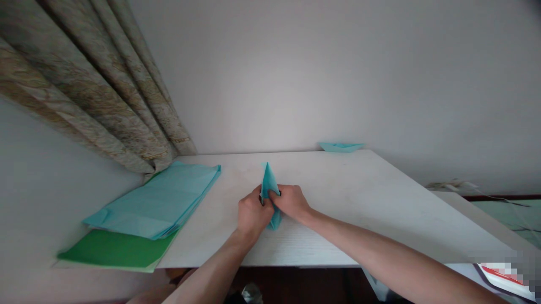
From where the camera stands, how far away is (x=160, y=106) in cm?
40.2

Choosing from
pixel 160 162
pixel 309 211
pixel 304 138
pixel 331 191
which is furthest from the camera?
pixel 304 138

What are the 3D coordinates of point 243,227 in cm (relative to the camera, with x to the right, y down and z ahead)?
(-4.7, 20.7, 25.9)

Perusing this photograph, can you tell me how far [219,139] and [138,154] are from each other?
0.301 metres

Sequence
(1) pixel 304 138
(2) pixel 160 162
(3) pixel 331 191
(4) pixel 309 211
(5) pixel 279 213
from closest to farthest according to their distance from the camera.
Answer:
(4) pixel 309 211
(5) pixel 279 213
(3) pixel 331 191
(2) pixel 160 162
(1) pixel 304 138

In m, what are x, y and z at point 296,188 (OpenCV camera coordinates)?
(0.073, 0.130, 0.317)

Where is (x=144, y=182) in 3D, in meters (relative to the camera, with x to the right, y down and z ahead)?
(-0.419, 0.156, 0.450)

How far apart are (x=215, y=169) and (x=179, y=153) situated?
0.845ft

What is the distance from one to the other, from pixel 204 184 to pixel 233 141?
28.0 cm

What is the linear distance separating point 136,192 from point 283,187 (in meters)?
0.459

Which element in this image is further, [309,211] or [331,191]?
[331,191]

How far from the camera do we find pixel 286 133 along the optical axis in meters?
0.596

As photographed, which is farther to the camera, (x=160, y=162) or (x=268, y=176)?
(x=160, y=162)

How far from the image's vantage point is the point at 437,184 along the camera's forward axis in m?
0.951

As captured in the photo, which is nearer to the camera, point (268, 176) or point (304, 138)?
point (268, 176)

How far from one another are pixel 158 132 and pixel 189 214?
12.75 inches

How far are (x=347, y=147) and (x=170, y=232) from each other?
0.699 metres

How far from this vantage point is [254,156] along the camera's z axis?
1.932 feet

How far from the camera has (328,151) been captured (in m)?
0.595

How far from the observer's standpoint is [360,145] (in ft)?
1.948

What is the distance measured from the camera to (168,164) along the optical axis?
0.485 m

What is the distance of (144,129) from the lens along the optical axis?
1.132ft

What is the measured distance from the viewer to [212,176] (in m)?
0.464
